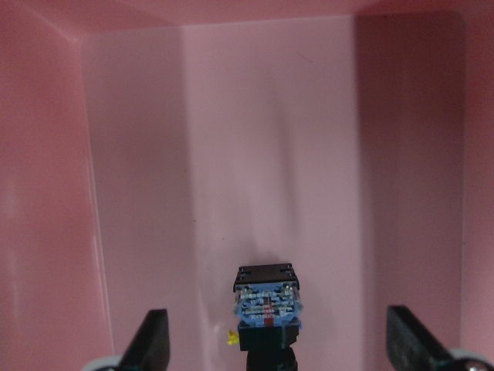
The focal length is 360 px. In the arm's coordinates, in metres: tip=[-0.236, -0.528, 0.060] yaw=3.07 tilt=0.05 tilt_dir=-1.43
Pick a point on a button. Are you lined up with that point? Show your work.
Button: pixel (266, 310)
Going straight down, the gripper lands at: (272, 294)
Offset right in the image ≈ -0.002 m
Offset up in the image ≈ -0.007 m
Image right, in the arm's axes = (cos(yaw), sin(yaw)) = (cos(3.07), sin(3.07)) = (-0.997, 0.072)
Image up, in the arm's axes = (-sin(yaw), cos(yaw)) = (-0.072, -0.997)
Move = offset right · image right + offset up · image up = -0.002 · (-0.997, 0.072) + (-0.007) · (-0.072, -0.997) = (0.002, 0.007) m
Target = tip + move = (-0.236, -0.528) + (0.002, 0.007) = (-0.234, -0.521) m
Length of the move = √(0.002² + 0.007²) = 0.007 m
Lined up (within 0.02 m)? 0.007 < 0.02, so yes
